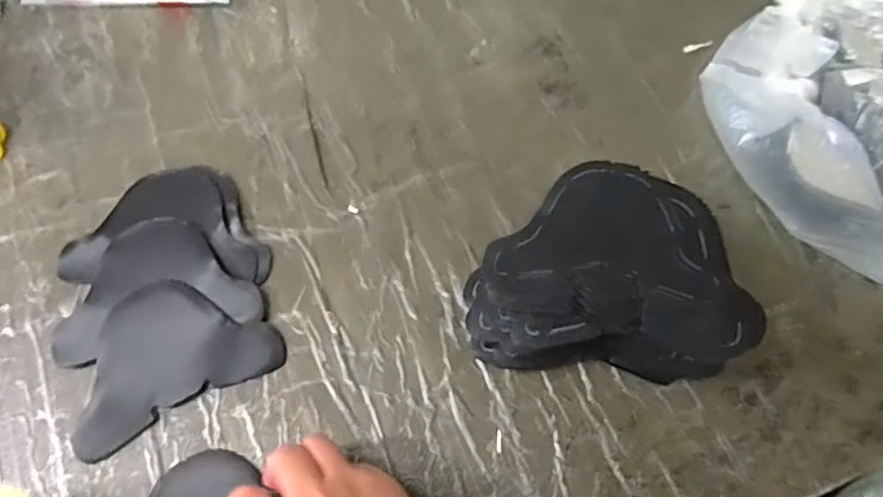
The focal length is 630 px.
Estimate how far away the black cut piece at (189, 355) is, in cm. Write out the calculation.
Edge pixels: (71, 442), (280, 333)
Physical size ~ 16.3 cm
Size in pixels = sqrt((280 - 71)**2 + (442 - 333)**2) = 236 px
Distance = focal length * physical size / size in pixels = 630 * 16.3 / 236 = 43.5 cm
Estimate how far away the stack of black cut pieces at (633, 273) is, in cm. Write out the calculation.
Edge pixels: (466, 317), (766, 317)
Physical size ~ 19.8 cm
Size in pixels = 766 - 466 = 300 px
Distance = focal length * physical size / size in pixels = 630 * 19.8 / 300 = 41.6 cm
